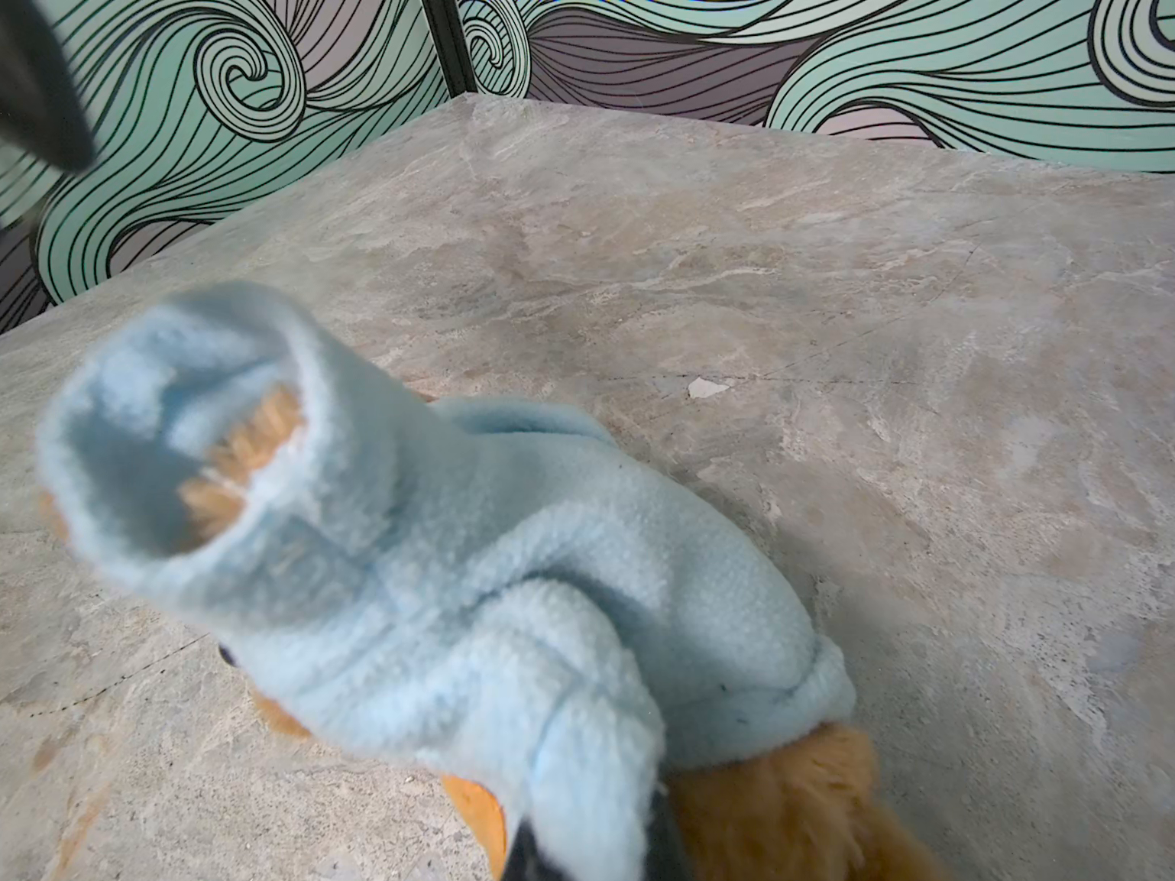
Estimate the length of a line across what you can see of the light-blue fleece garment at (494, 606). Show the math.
Physical size ≈ 10.5 cm
Endpoints: (120, 330), (708, 765)
Apparent size = √((708 - 120)² + (765 - 330)²) = 731 px
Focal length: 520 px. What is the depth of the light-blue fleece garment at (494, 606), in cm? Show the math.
Distance = focal length · physical size / apparent size = 520 · 10.5 / 731 = 7.5 cm
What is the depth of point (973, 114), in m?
0.415
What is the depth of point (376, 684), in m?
0.065
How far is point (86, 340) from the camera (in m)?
0.419
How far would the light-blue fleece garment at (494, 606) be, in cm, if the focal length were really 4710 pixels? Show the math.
Distance = focal length · physical size / apparent size = 4710 · 10.5 / 731 = 67.7 cm
